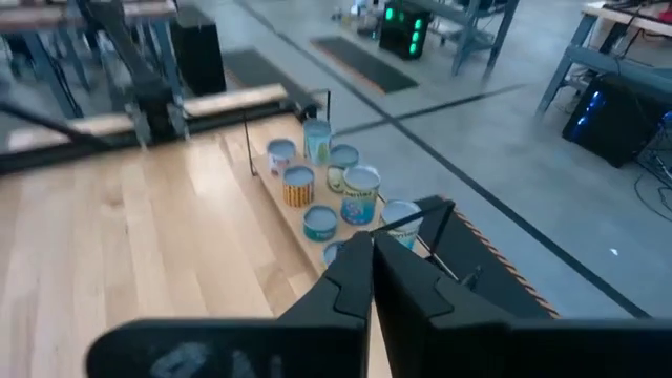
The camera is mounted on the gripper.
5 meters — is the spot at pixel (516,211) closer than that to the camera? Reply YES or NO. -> YES
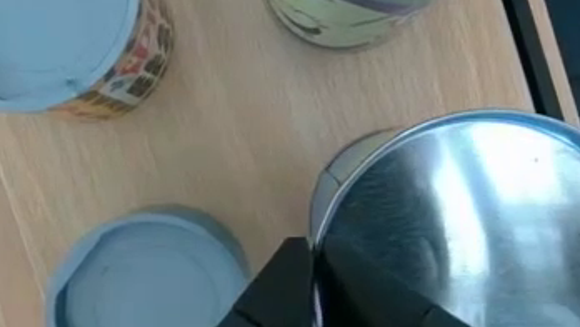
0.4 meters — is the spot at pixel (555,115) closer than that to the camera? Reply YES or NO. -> YES
